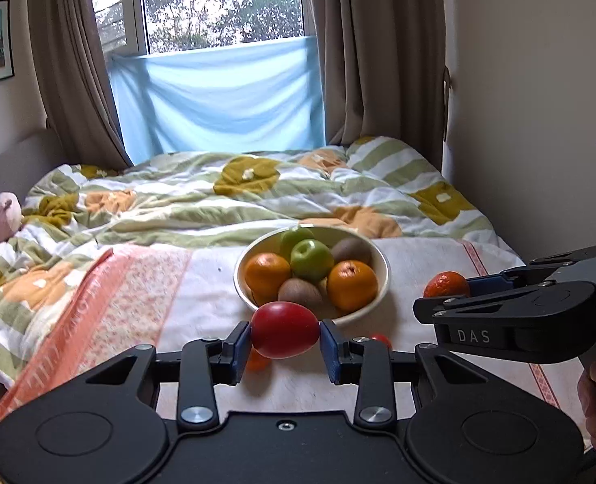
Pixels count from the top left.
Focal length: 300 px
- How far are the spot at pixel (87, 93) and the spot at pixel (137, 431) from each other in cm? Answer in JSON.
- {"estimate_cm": 176.6}
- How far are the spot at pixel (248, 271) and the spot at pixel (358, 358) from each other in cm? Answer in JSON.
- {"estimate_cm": 27.6}
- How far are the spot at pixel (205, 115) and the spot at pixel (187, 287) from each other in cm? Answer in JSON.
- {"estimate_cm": 136.2}
